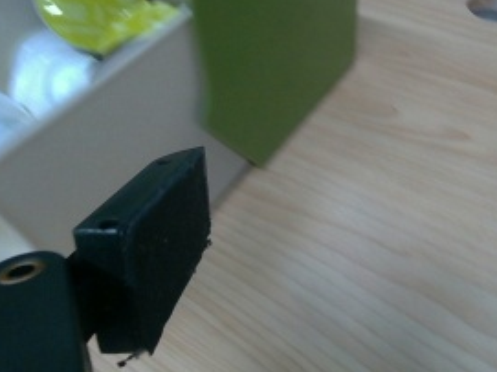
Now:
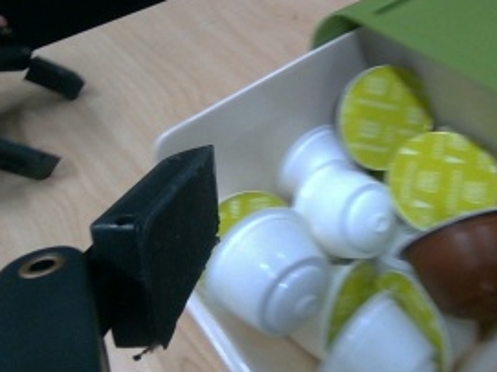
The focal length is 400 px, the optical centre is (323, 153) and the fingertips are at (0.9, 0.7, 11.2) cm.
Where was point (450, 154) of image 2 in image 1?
[157, 21]
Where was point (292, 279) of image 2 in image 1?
out of view
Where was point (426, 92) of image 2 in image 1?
out of view
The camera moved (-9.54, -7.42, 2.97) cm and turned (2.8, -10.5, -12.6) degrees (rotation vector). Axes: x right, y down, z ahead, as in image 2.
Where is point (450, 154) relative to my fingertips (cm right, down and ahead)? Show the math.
Same point in image 1: (157, 21)
Lens distortion: small
Without the rotation = (157, 21) rotated by (-2.8, 10.5, 12.6) degrees = (267, 25)
Disparity in x = 267 - 450 = -183 px
Pixels from centre = 267 - 323 = -56 px
Depth = (focal length × move right - pixels from centre × move ahead) / disparity = (400 × (-9.54) - (-56) × 2.97) / (-183) = (-3816 - (-166.32)) / (-183) = -3649.68 / (-183) = 19.9 cm
Right of the camera = (x - centre x) × depth / focal length = (450 - 323) × 19.9 / 400 = 6.3 cm
Down from the camera = (y - centre y) × depth / focal length = (154 - 153) × 19.9 / 400 = 0.0 cm
Offset = (right, down, depth) - fingertips = (6.3, 0.0, 19.9) - (0.9, 0.7, 11.2) = (5.4, -0.7, 8.7) cm
Between the fingers? no
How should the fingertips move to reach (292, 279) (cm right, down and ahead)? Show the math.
Same point in image 1: out of view, so can't triangulate
Depth ≈ 15.3 cm
Right of the camera = (x - centre x) × depth / focal length = (292 - 323) × 15.3 / 400 = -1.2 cm
Down from the camera = (y - centre y) × depth / focal length = (279 - 153) × 15.3 / 400 = 4.8 cm
Offset = (right, down, depth) - fingertips = (-1.2, 4.8, 15.3) - (0.9, 0.7, 11.2) = (-2.1, 4.1, 4.1) cm
Between the fingers? no
